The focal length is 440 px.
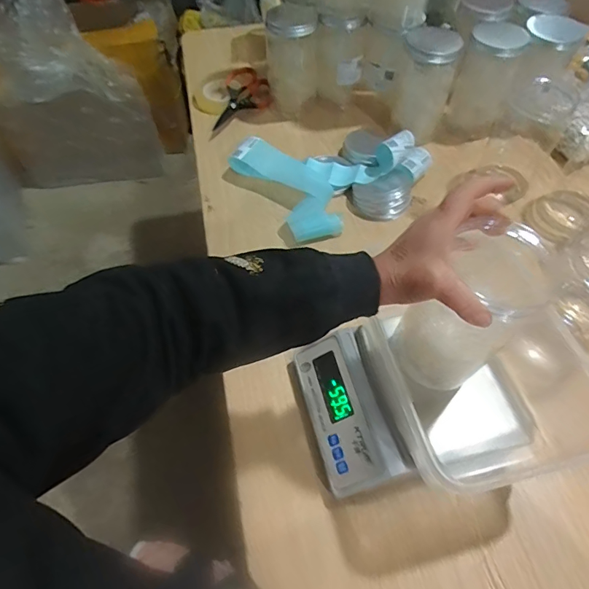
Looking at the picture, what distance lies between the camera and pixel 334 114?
942 mm

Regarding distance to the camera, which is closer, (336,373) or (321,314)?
(321,314)

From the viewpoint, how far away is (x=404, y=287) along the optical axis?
356mm

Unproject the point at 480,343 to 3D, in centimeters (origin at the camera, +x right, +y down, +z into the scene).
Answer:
(17.4, 4.6, 41.0)

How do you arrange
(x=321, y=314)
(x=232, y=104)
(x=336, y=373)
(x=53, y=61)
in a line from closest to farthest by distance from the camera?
(x=321, y=314), (x=336, y=373), (x=232, y=104), (x=53, y=61)

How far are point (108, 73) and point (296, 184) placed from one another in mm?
1176

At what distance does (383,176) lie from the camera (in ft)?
2.506

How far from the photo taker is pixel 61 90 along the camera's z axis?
5.043ft

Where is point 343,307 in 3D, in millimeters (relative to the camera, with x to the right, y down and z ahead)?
(41, 11, 363)

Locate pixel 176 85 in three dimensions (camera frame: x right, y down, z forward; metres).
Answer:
(-0.473, -0.834, 1.742)

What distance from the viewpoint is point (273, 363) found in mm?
608

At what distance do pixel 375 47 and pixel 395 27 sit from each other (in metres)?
0.051

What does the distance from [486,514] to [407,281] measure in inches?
12.93

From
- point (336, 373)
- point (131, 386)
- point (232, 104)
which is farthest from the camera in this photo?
point (232, 104)

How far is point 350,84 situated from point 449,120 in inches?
8.24

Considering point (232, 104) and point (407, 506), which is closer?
point (407, 506)

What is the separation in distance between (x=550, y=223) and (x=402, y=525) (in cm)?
56.8

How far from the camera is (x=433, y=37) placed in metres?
0.766

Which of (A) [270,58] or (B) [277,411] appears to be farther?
(A) [270,58]

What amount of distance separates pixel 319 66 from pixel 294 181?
0.796 ft

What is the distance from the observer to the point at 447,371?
455 mm

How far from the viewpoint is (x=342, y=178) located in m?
0.803

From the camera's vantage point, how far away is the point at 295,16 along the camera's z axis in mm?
824
